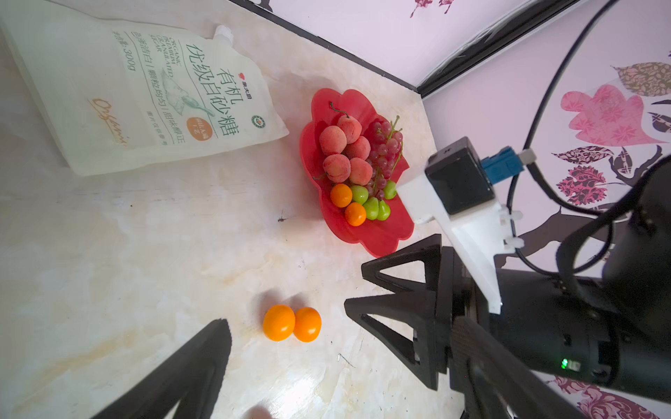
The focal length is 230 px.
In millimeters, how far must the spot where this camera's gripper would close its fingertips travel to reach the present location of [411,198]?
82

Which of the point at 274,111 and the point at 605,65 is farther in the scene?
the point at 605,65

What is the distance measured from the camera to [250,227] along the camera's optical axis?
263 mm

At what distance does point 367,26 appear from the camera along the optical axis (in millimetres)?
495

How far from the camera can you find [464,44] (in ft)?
2.186

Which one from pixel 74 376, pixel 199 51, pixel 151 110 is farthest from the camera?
pixel 199 51

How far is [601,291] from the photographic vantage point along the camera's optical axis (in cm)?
13.0

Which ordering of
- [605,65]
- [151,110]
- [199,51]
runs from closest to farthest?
[151,110] → [199,51] → [605,65]

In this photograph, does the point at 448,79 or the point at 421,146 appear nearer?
the point at 421,146

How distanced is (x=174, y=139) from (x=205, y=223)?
8.0 cm

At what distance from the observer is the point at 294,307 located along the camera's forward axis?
275 mm

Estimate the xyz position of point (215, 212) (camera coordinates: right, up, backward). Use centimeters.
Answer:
(-12.8, -1.3, -24.2)

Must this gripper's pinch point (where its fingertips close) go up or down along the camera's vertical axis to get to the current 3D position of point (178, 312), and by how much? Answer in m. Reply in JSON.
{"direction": "down", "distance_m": 0.040}

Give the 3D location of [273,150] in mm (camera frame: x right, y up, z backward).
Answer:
(-86, 60, -309)

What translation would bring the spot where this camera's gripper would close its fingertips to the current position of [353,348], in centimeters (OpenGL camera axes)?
(2.0, -14.0, -22.4)

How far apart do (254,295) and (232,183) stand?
0.380ft

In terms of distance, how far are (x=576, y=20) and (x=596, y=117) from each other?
0.215m

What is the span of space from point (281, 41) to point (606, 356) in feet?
1.504

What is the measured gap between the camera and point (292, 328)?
241mm

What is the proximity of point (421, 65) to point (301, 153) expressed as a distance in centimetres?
59.1

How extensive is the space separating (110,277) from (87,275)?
0.013 m

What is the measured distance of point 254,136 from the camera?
0.935ft

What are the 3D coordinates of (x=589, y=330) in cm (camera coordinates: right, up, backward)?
(13.4, -6.6, -12.6)

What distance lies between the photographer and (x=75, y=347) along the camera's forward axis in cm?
16.0

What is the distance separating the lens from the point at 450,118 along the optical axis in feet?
2.431

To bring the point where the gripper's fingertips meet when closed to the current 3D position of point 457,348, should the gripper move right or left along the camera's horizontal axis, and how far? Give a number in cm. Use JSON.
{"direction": "right", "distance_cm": 4.9}

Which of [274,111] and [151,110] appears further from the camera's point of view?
[274,111]
